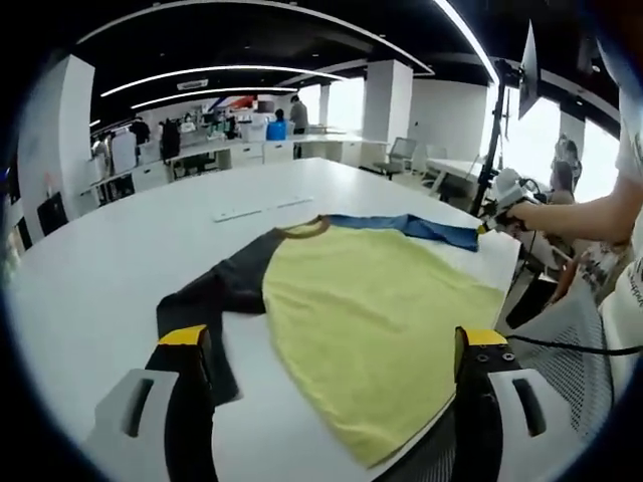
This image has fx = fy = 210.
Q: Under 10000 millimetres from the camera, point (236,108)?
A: yes
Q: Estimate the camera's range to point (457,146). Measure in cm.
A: 398.0
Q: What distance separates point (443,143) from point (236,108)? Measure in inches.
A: 232.4
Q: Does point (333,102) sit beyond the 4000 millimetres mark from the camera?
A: yes
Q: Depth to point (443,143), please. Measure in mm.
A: 4226
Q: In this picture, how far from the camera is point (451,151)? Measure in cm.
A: 414.5
